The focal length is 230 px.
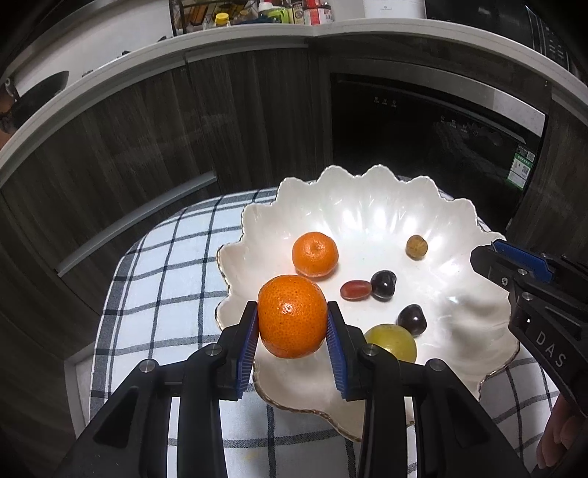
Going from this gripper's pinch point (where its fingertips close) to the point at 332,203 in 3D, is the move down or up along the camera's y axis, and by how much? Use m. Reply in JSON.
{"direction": "up", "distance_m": 0.092}

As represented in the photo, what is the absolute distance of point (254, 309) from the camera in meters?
0.11

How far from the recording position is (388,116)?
0.47m

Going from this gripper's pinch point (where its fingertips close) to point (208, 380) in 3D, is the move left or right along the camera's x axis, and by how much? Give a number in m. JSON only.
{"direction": "left", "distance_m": 0.026}

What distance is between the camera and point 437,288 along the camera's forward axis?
0.21 meters

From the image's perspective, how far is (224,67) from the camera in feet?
1.32

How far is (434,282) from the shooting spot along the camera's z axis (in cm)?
21.3

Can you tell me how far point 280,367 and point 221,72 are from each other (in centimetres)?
60.7

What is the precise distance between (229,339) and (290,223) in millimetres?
185

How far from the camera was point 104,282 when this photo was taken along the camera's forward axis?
0.52m

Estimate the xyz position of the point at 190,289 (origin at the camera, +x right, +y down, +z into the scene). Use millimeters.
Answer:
(-119, 46, 244)

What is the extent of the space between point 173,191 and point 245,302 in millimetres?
495

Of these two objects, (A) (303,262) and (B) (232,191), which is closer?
(A) (303,262)

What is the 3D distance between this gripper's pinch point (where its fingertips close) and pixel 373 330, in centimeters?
6.9

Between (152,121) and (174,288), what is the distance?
42.0 centimetres

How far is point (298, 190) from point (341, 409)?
22.8cm

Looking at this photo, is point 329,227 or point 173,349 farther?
point 329,227

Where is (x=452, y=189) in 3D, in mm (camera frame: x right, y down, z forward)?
(389, -146, 432)

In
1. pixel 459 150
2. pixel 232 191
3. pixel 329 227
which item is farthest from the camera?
pixel 232 191

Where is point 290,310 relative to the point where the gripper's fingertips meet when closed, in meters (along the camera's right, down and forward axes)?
(0.000, -0.007, -0.030)

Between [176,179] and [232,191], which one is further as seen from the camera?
[232,191]

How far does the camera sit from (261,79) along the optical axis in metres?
0.48

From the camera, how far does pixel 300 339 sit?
0.320 feet

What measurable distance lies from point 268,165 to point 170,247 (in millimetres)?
468

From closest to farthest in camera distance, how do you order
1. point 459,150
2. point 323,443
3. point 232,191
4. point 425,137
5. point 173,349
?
point 323,443 → point 173,349 → point 459,150 → point 425,137 → point 232,191

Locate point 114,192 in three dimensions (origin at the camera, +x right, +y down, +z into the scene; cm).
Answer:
(-44.5, -14.5, 42.7)

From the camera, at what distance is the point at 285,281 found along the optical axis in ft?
0.37
